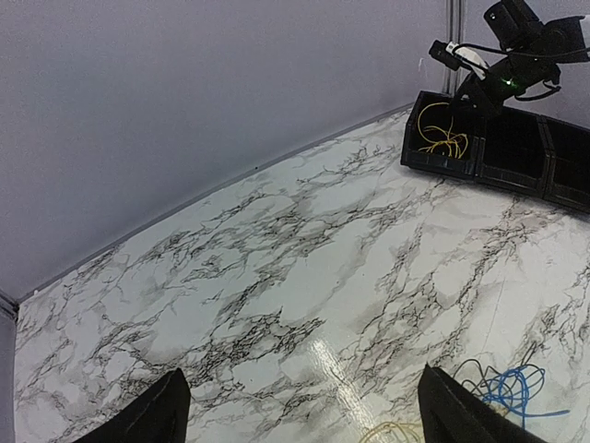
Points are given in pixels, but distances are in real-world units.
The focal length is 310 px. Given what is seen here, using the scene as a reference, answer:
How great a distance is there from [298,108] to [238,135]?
125 millimetres

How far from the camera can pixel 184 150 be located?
1.670 feet

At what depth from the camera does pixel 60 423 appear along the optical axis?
296mm

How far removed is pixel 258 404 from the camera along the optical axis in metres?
0.301

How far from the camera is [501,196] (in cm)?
42.8

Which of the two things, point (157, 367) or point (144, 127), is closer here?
point (157, 367)

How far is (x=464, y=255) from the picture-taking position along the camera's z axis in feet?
1.235

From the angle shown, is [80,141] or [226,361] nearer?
[226,361]

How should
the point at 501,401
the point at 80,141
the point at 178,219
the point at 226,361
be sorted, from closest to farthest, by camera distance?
the point at 501,401 < the point at 226,361 < the point at 80,141 < the point at 178,219

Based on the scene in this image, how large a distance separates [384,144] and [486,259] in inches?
11.63

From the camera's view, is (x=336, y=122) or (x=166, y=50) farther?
(x=336, y=122)

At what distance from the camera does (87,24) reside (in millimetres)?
304

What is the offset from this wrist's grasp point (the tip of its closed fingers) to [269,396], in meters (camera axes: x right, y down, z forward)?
(-0.035, 0.131, 0.213)

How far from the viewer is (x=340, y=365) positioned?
0.317 meters

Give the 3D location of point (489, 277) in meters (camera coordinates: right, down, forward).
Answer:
(0.241, 0.063, 0.346)

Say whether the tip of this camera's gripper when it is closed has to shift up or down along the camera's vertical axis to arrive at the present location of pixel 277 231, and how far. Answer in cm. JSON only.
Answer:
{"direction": "up", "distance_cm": 4.8}

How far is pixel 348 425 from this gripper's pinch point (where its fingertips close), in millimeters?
236

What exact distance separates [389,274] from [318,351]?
0.131 metres

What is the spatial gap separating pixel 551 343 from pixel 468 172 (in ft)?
0.915

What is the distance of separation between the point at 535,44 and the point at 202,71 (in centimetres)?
49.5

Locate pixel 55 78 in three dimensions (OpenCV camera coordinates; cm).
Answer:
(-36.3, -22.0, 32.5)

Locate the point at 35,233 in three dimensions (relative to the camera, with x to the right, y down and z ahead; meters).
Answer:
(-0.499, 0.012, 0.439)

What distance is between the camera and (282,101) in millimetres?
537

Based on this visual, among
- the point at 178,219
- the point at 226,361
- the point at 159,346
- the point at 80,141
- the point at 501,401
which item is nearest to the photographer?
the point at 501,401

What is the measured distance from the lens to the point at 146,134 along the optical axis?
45.5 cm

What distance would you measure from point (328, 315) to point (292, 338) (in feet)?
0.167

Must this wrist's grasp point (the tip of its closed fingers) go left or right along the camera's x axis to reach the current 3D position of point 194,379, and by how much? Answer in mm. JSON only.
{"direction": "left", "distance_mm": 128}
